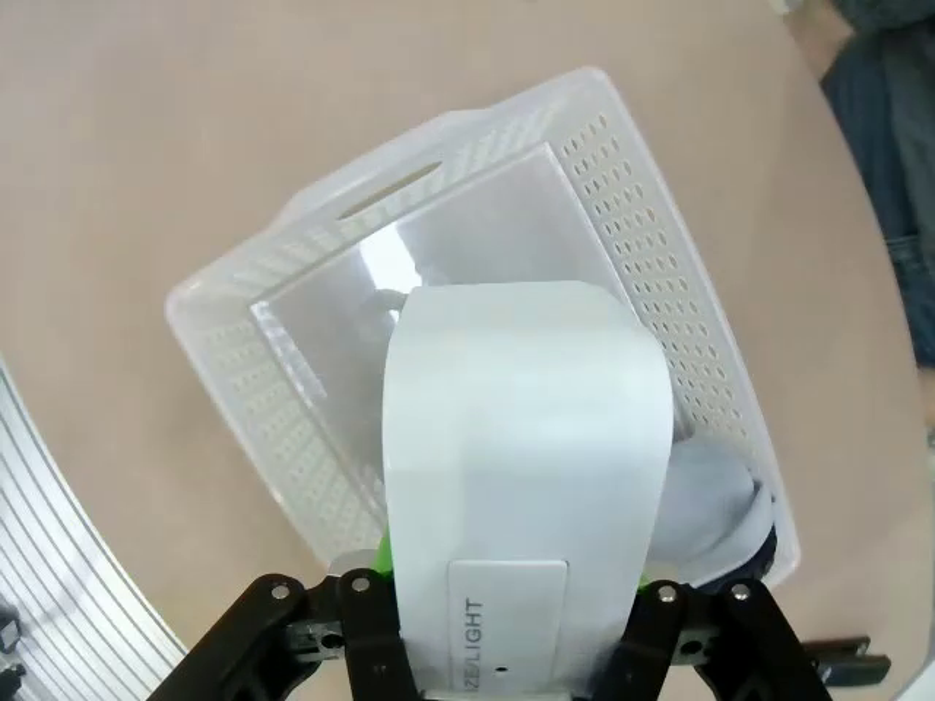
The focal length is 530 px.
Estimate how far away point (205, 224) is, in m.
0.264
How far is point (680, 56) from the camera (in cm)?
28.4
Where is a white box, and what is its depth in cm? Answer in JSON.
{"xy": [526, 424], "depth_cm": 7.4}
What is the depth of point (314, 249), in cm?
24.6
